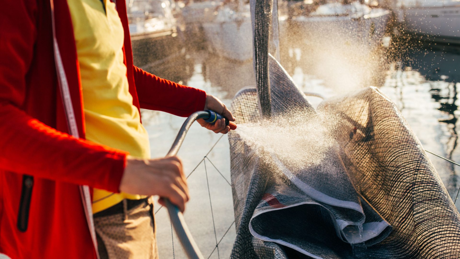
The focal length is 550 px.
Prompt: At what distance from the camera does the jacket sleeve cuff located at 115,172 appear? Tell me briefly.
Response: Around 152 centimetres.

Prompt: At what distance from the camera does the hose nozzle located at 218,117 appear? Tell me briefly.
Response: Around 216 centimetres.

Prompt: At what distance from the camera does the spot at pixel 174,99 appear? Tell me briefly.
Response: Around 215 centimetres.

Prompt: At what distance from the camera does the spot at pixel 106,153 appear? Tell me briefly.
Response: Around 153 centimetres.

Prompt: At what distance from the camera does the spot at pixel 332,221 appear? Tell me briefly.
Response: Around 288 centimetres.

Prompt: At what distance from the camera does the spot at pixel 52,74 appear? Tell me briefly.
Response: Around 166 centimetres.

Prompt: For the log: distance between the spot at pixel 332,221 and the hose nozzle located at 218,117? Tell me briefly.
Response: Somewhere around 106 centimetres.

